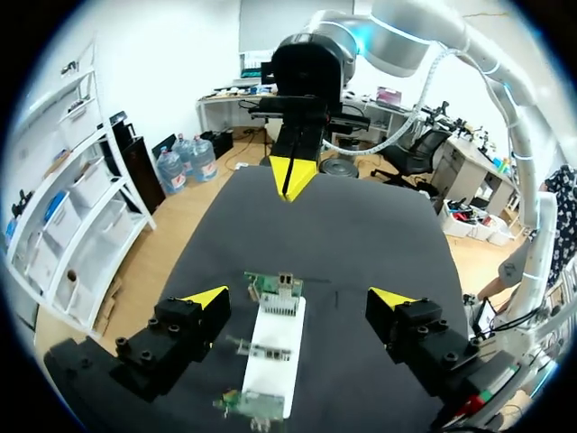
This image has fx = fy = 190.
Q: Out of point (167, 121) and point (385, 216), which is closer in?
A: point (385, 216)
Q: Is it point (317, 363) or point (177, 128) that's closer to the camera?
A: point (317, 363)
Q: Between point (383, 134) and point (437, 252), which is at greater depth?
A: point (383, 134)
Q: What's the camera's distance to point (186, 156) (feet)?
A: 6
Q: Between point (186, 156) and point (383, 134), how far is it (feet)?
A: 9
Q: How far does point (177, 128) sit from point (437, 252) (feet)?
A: 9
Q: What distance is there between point (317, 363) and point (167, 121) (feet)?
A: 8
